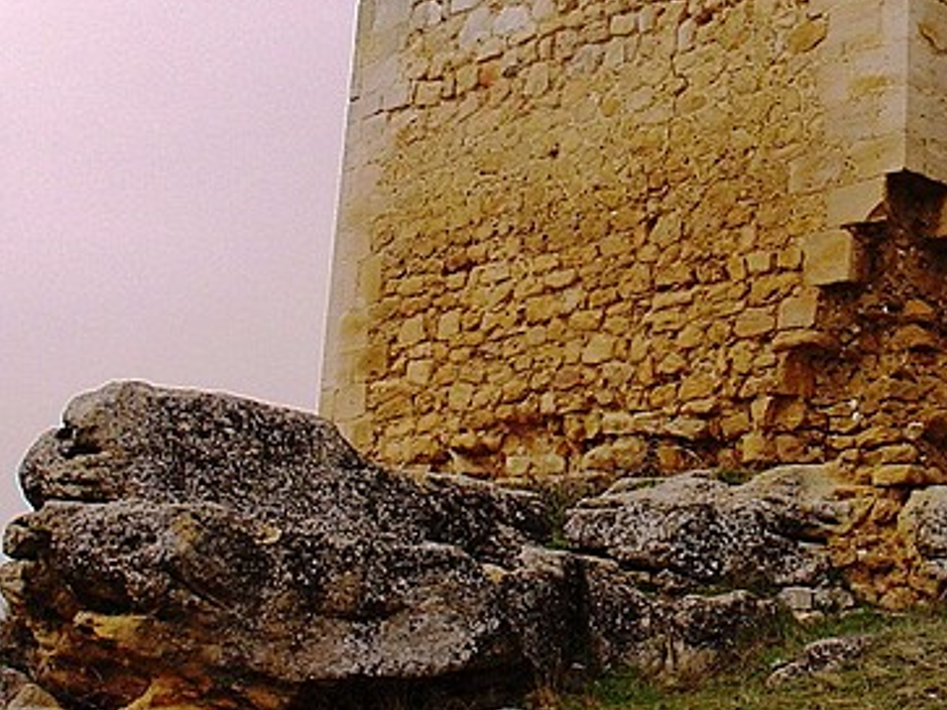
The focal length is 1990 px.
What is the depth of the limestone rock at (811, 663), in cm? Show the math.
Edges: (771, 672), (869, 647)
True size: about 37.7 cm
Size in the image = sqrt((869 - 771)^2 + (672 - 647)^2) = 101 px
Depth = focal length * true size / size in the image = 1990 * 37.7 / 101 = 742.8 cm
